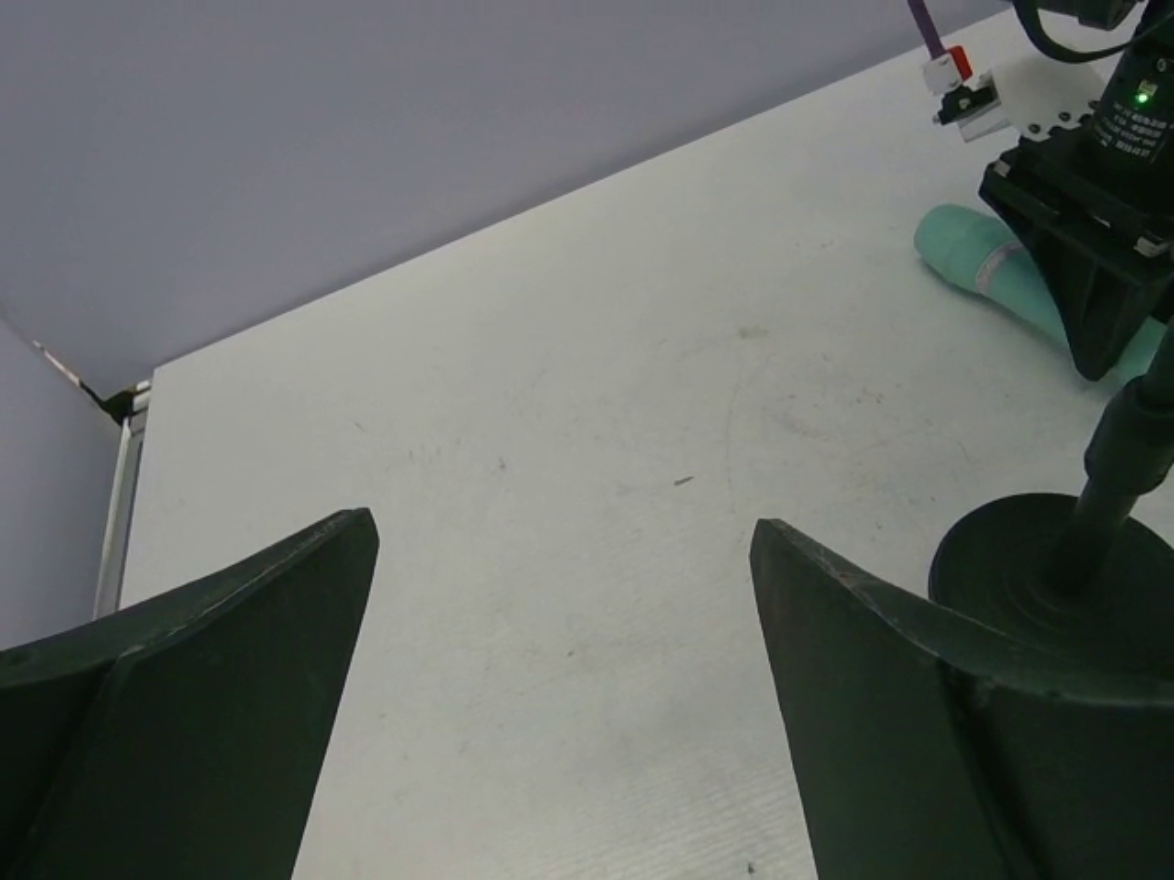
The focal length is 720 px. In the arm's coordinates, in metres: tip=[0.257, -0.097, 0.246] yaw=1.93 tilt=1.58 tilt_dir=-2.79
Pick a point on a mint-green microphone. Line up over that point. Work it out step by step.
Mint-green microphone: at (967, 246)
Spot straight below the gripper: (705, 812)
Error right in the image ≈ 0.199 m
Error up in the image ≈ 0.306 m
Image right, in the arm's axes = (cos(yaw), sin(yaw)) = (cos(1.93), sin(1.93)) = (-0.352, 0.936)
Image up, in the arm's axes = (-sin(yaw), cos(yaw)) = (-0.936, -0.352)
Move = error right * image right + error up * image up = 0.199 * (-0.352, 0.936) + 0.306 * (-0.936, -0.352) = (-0.356, 0.079) m
New position = tip + move = (0.257, -0.097) + (-0.356, 0.079) = (-0.099, -0.018) m
Distance to move = sqrt((-0.356)^2 + 0.079^2) = 0.365 m
Lined up already (within 0.02 m)? 0.365 >= 0.02, so no
